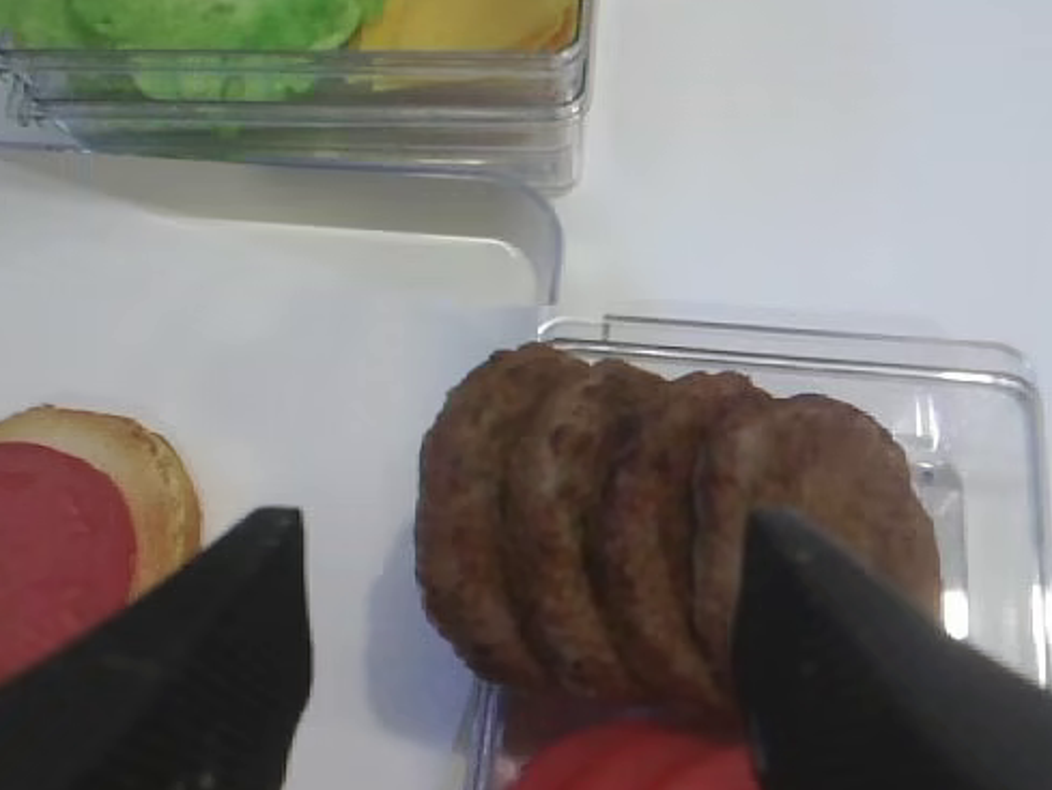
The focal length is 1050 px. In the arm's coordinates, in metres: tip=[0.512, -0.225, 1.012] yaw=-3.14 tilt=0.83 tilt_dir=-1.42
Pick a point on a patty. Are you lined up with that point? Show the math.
Patty: at (461, 565)
Going straight down, the gripper lands at: (610, 728)
Offset right in the picture ≈ -0.030 m
Offset up in the picture ≈ 0.031 m
Picture right, in the arm's axes = (cos(yaw), sin(yaw)) = (cos(-3.14), sin(-3.14)) = (-1.000, -0.002)
Picture up, in the arm's axes = (-sin(yaw), cos(yaw)) = (0.002, -1.000)
Move = offset right × picture right + offset up × picture up = -0.030 × (-1.000, -0.002) + 0.031 × (0.002, -1.000) = (0.030, -0.031) m
Target = tip + move = (0.512, -0.225) + (0.030, -0.031) = (0.542, -0.256) m
Length of the move = √(0.030² + (-0.031)²) = 0.043 m
Lined up (within 0.02 m)? 0.043 ≥ 0.02, so no
